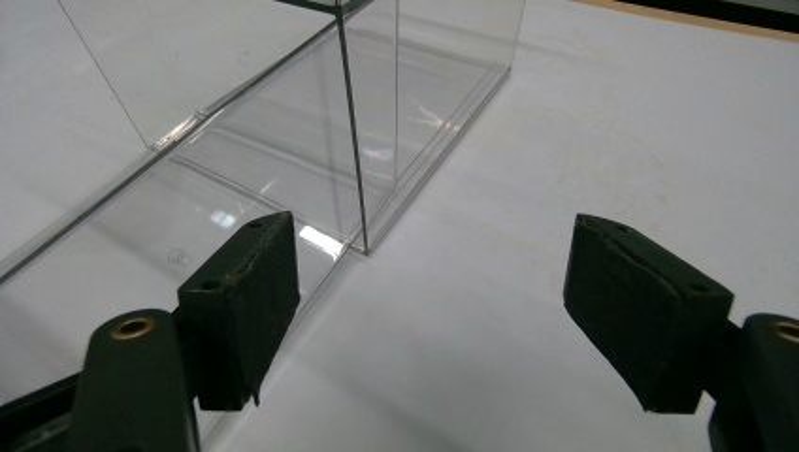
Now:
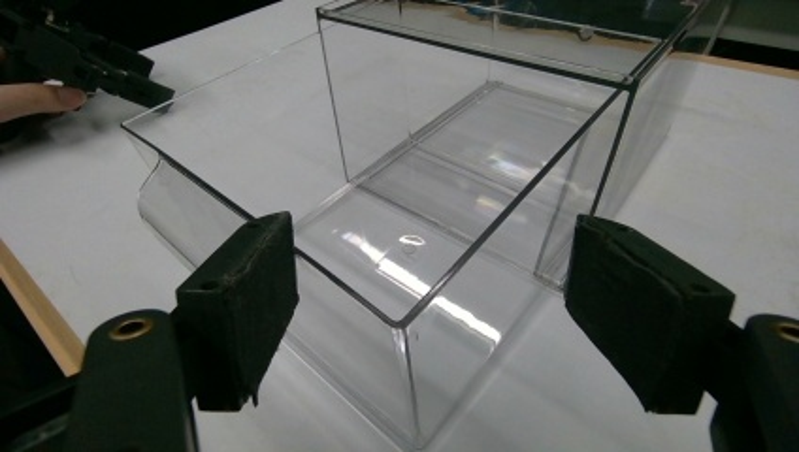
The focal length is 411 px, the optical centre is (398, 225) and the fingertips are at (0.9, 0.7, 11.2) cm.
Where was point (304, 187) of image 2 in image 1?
[96, 158]
